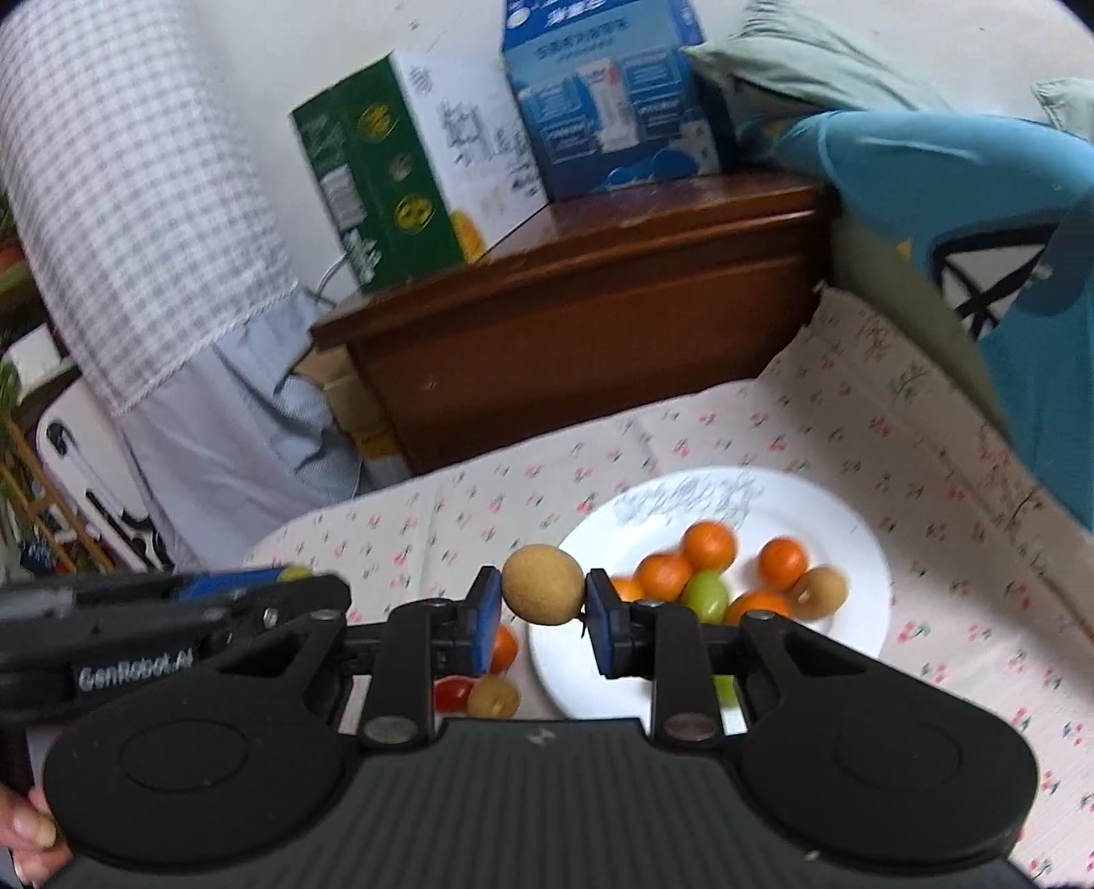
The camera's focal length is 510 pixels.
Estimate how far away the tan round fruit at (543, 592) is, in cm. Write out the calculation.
Physical size ≈ 2.4 cm
Edges: (543, 544), (543, 625)
Size in the image = 625 − 544 = 81 px
Depth = focal length × physical size / size in the image = 510 × 2.4 / 81 = 15.1 cm
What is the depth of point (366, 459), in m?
0.727
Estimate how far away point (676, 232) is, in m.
0.365
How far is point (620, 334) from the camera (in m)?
0.440
